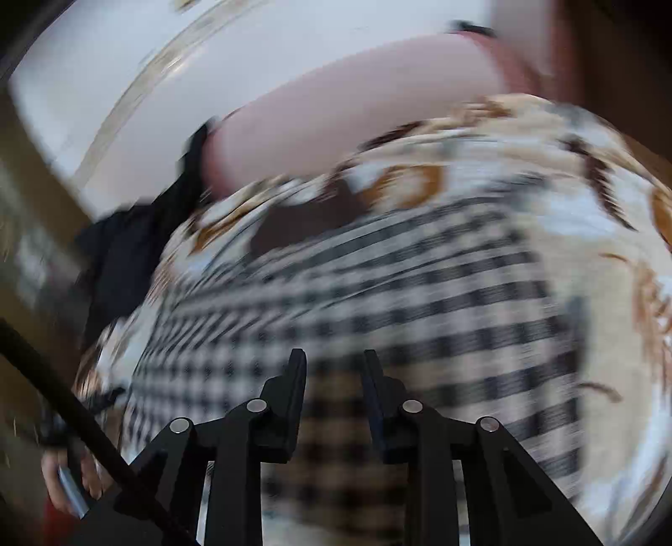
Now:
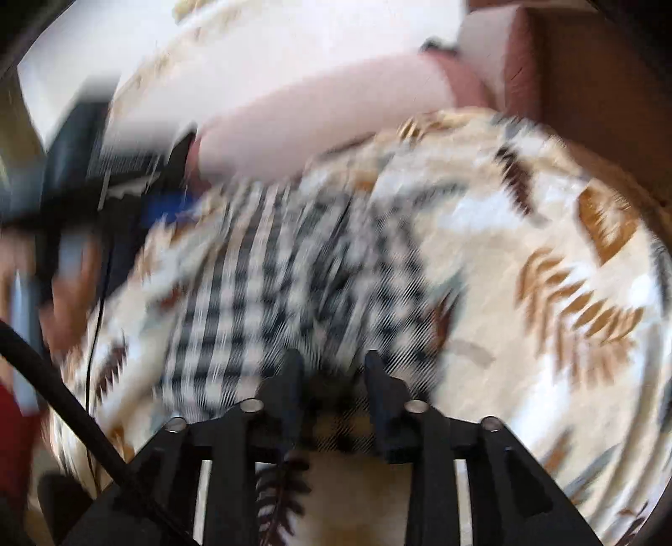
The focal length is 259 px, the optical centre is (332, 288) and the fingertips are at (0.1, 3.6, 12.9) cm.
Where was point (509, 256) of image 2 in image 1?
[616, 268]
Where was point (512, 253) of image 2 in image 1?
[618, 265]
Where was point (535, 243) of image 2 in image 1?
[633, 253]
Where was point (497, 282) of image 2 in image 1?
[613, 299]
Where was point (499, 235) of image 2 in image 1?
[600, 242]
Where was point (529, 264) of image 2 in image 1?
[636, 279]
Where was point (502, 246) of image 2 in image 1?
[607, 255]
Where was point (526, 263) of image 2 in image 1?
[633, 277]
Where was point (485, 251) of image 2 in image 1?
[593, 260]
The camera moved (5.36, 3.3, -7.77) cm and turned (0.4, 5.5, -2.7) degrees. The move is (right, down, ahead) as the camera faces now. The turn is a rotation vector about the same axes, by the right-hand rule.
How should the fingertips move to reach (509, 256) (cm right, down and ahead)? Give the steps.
Same point in image 1: (616, 268)
Lens distortion: too large to triangulate
Depth: about 19.7 cm
Right of the camera: about 16.4 cm
Down from the camera: about -2.9 cm
Offset = (right, down, depth) - fingertips = (16.4, -2.9, 19.7) - (0.1, 3.6, 12.9) = (16.3, -6.5, 6.8) cm
Between the fingers? no
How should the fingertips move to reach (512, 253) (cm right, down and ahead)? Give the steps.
Same point in image 1: (618, 265)
Lens distortion: too large to triangulate
Depth: about 19.6 cm
Right of the camera: about 16.8 cm
Down from the camera: about -3.2 cm
Offset = (right, down, depth) - fingertips = (16.8, -3.2, 19.6) - (0.1, 3.6, 12.9) = (16.7, -6.8, 6.7) cm
Between the fingers? no
